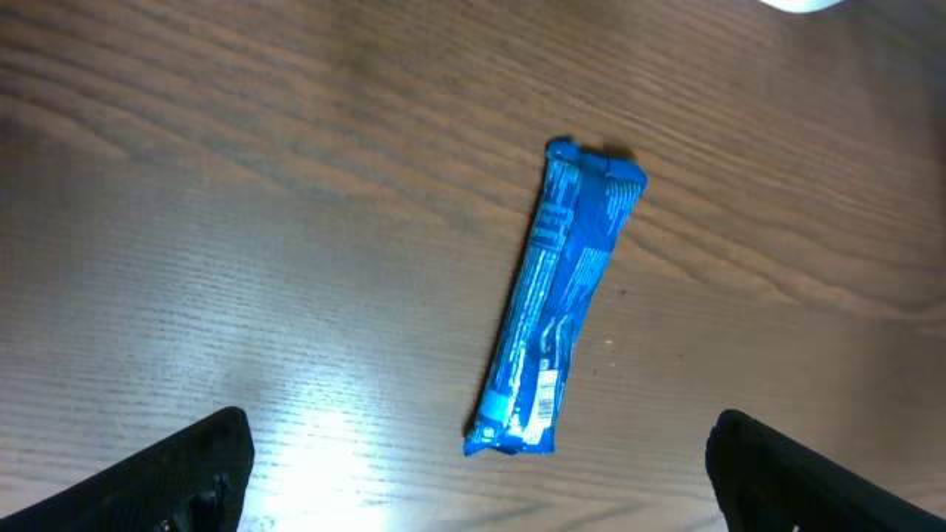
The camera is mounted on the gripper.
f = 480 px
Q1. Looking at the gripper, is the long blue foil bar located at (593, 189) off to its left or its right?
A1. Pretty sure it's right.

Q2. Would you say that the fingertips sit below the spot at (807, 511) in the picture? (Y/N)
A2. N.

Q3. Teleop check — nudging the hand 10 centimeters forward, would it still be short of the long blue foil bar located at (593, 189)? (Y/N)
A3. Y

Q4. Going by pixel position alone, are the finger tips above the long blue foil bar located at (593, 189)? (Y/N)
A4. N.

